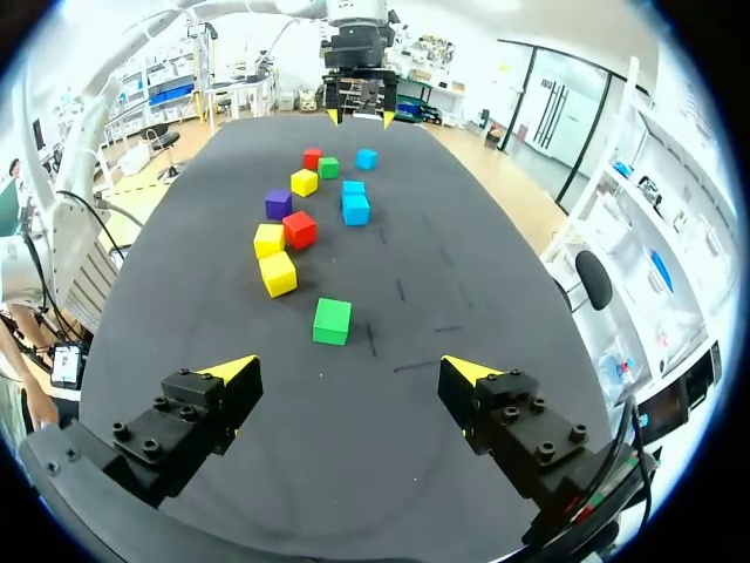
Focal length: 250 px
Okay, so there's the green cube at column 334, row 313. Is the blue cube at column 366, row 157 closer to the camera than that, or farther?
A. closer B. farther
B.
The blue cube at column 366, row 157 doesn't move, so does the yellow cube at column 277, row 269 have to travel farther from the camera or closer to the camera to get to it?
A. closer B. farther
B.
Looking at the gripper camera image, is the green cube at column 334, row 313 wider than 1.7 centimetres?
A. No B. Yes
B.
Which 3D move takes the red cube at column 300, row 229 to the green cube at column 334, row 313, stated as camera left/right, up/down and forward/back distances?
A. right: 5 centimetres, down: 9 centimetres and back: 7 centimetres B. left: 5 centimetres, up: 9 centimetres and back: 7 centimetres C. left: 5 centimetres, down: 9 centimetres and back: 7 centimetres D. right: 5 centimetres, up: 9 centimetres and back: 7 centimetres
A.
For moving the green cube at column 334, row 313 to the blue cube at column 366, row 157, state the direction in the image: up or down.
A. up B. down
A.
